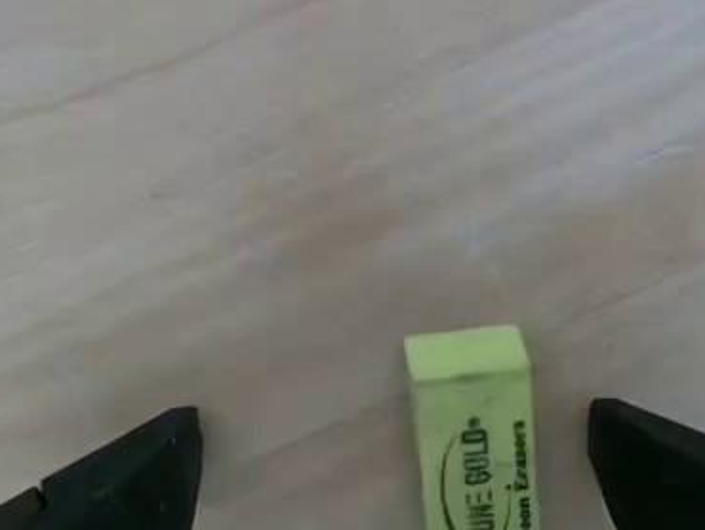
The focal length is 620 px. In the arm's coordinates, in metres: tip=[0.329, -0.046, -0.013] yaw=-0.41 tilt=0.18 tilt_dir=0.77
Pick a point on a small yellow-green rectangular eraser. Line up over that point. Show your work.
Small yellow-green rectangular eraser: pixel (479, 466)
Going straight down, the gripper lands at: (389, 422)
Error right in the picture ≈ 0.014 m
Error up in the picture ≈ -0.005 m
Picture right, in the arm's axes = (cos(yaw), sin(yaw)) = (cos(-0.41), sin(-0.41)) = (0.917, -0.399)
Picture up, in the arm's axes = (-sin(yaw), cos(yaw)) = (0.399, 0.917)
Move = error right × picture right + error up × picture up = 0.014 × (0.917, -0.399) + (-0.005) × (0.399, 0.917) = (0.011, -0.010) m
Goal = tip + move = (0.329, -0.046) + (0.011, -0.010) = (0.340, -0.056) m
Distance to move = √(0.011² + (-0.010)²) = 0.015 m
Lined up before the move (within 0.02 m)? 0.015 < 0.02, so yes
